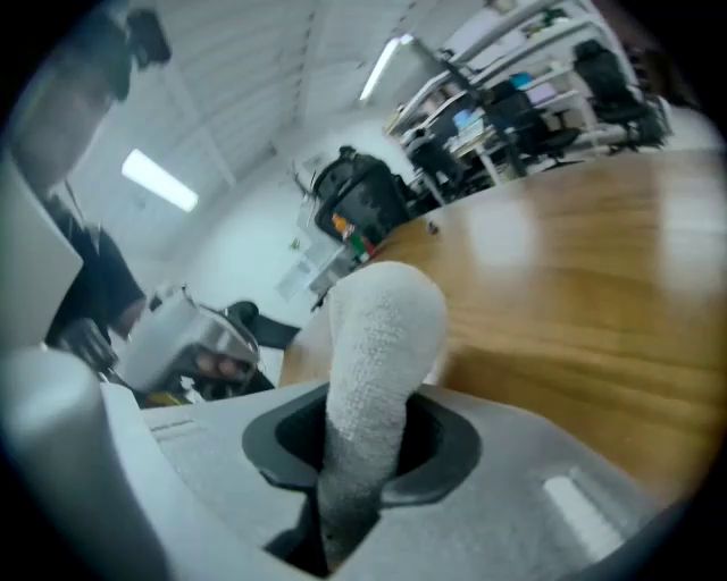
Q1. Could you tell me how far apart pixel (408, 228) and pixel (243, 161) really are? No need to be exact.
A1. 325 cm.

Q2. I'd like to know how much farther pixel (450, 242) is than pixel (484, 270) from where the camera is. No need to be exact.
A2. 9 cm.

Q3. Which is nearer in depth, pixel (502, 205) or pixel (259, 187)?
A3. Pixel (502, 205).

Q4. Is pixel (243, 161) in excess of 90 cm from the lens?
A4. Yes.

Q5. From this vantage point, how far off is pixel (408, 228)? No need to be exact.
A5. 51 cm.

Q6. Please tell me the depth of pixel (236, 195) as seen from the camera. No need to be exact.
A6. 218 cm.

